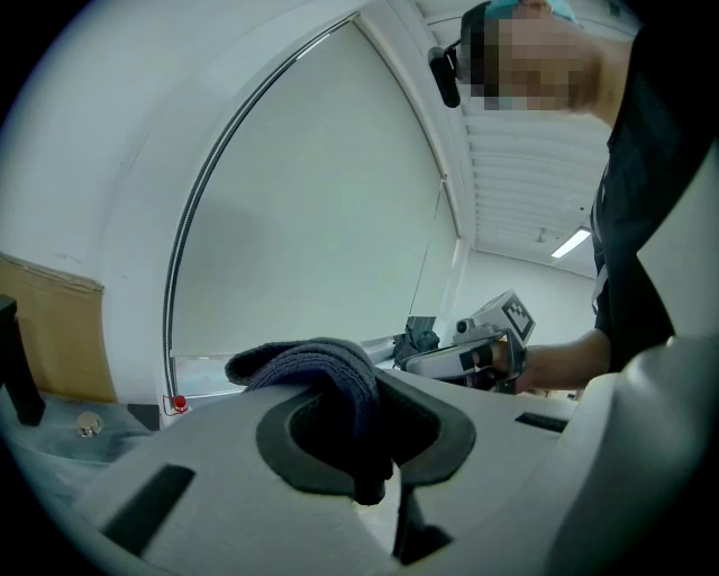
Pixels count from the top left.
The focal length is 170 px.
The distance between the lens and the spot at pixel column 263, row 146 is 0.423 meters.
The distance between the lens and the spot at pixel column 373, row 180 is 0.869 meters.
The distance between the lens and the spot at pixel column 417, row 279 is 1.668 meters.
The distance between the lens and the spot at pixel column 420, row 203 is 1.410 meters.
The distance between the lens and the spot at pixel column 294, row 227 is 0.594 meters.
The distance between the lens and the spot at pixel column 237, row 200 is 0.421 meters.
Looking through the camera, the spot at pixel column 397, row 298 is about 1.393 meters away.
